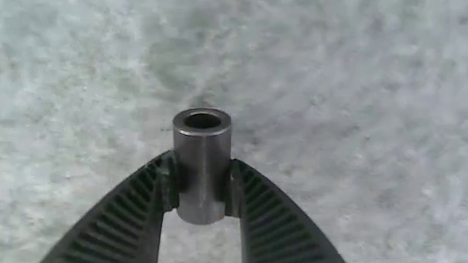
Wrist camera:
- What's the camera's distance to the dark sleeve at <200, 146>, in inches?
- 4.4 inches
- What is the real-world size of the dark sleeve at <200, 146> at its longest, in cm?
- 3.8 centimeters
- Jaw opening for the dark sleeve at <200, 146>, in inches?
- 0.6 inches
